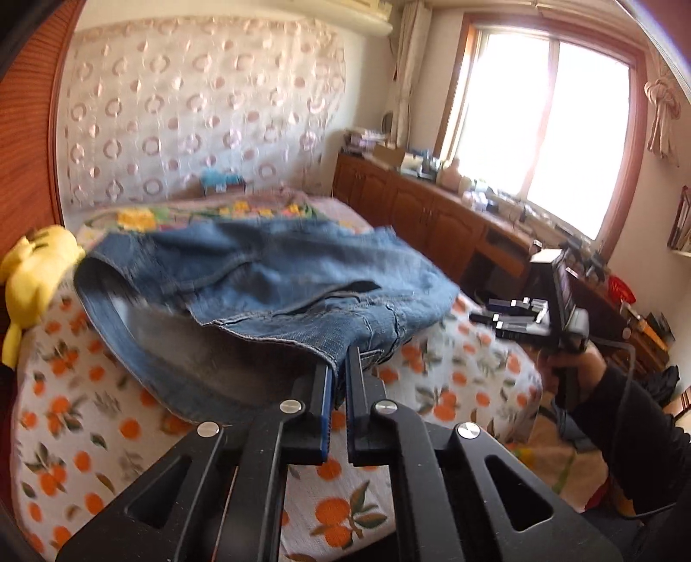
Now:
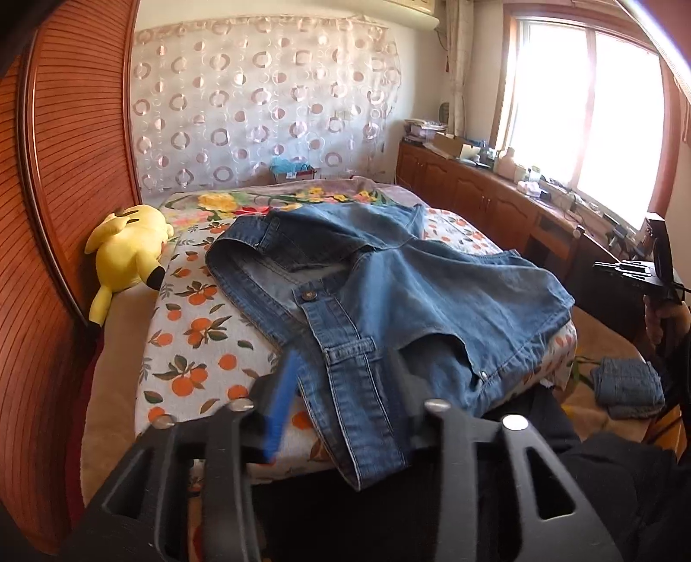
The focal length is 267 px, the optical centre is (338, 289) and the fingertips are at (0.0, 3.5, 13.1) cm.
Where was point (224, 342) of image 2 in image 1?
[78, 432]
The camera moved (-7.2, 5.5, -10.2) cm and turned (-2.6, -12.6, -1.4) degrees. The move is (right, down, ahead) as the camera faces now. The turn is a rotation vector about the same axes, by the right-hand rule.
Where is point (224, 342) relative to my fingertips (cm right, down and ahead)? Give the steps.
Match in image 1: (78, 432)
Lens distortion: too large to triangulate
Depth ≈ 26.8 cm
Right of the camera ≈ -12.5 cm
Down from the camera ≈ 5.8 cm
Offset = (right, down, depth) − fingertips = (-12.5, 5.8, 26.8) − (0.0, 3.5, 13.1) = (-12.5, 2.3, 13.7) cm
Between the fingers? no
